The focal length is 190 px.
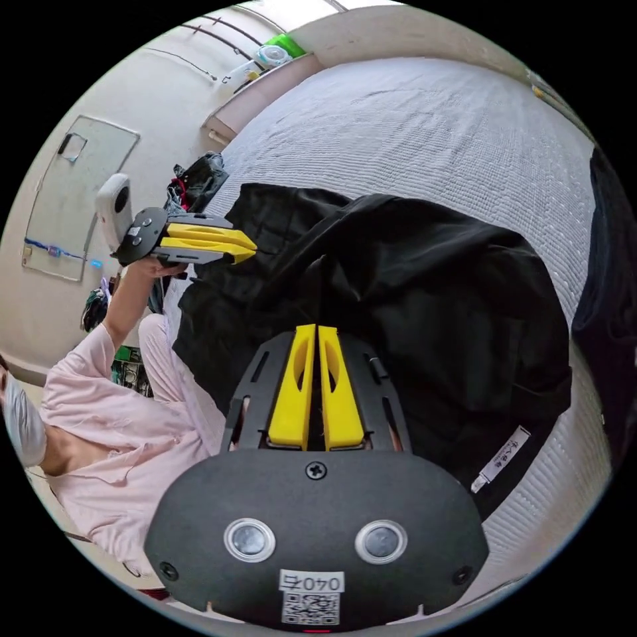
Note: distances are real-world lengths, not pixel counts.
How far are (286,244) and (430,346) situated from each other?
0.29 meters

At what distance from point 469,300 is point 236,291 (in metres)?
0.38

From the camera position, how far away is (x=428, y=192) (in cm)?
20.8

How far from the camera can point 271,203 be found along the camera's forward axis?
14.69 inches

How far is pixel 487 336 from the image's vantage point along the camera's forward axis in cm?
13.1

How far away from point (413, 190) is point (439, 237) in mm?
128

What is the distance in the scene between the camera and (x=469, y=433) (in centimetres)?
13.4

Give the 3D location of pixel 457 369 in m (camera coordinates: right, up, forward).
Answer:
(0.129, -0.040, 0.144)

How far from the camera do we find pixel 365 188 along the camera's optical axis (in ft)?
0.86

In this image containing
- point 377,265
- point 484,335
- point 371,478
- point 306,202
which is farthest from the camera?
point 306,202

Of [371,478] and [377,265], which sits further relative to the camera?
[377,265]

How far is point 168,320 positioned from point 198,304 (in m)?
0.36

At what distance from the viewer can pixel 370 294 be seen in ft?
0.65

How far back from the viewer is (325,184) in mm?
310

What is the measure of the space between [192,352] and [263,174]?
1.844ft

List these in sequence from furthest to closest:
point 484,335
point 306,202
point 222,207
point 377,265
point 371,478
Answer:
point 222,207 > point 306,202 > point 377,265 > point 484,335 > point 371,478

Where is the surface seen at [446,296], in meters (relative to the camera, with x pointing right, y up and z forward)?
(0.124, 0.028, 0.156)

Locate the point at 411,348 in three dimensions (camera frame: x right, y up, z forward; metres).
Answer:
(0.087, -0.021, 0.165)

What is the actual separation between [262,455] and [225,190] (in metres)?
0.89

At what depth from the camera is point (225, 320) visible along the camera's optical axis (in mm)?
354

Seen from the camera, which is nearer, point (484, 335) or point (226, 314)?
point (484, 335)

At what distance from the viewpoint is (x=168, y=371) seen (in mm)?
612

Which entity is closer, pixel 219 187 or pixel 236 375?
pixel 236 375
